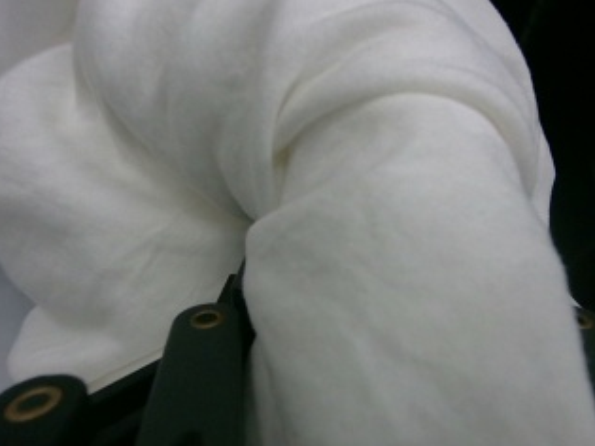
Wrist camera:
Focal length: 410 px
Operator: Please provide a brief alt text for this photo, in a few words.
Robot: Folded fabric beside dark gripper jaws
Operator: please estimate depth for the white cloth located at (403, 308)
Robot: ~68 millimeters
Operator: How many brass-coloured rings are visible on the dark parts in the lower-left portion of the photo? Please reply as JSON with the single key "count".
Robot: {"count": 2}
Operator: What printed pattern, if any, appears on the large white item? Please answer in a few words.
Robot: None; it is plain
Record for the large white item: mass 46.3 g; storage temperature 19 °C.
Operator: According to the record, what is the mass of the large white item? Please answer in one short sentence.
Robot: The recorded mass is 46.3 g.
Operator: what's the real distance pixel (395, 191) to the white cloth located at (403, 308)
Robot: ~21 millimeters
